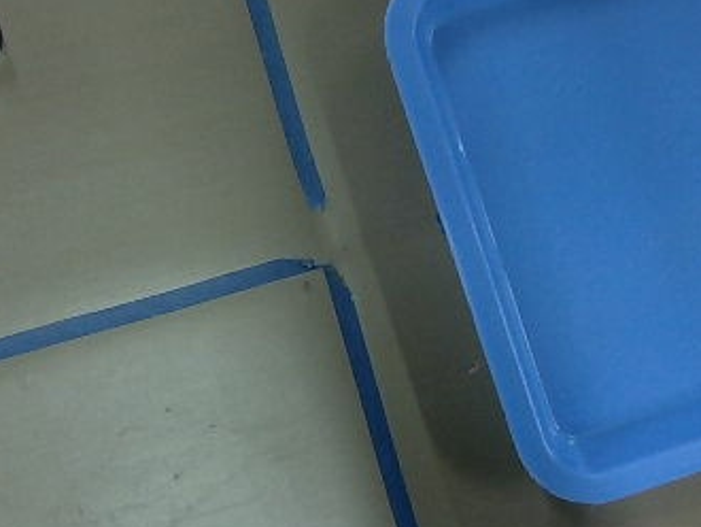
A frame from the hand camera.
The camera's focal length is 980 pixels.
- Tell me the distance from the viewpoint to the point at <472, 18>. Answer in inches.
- 18.7 inches.
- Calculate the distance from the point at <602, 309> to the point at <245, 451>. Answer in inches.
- 7.4 inches.
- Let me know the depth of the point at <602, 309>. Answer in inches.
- 19.2 inches.
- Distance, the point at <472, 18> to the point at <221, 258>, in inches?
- 6.7 inches.
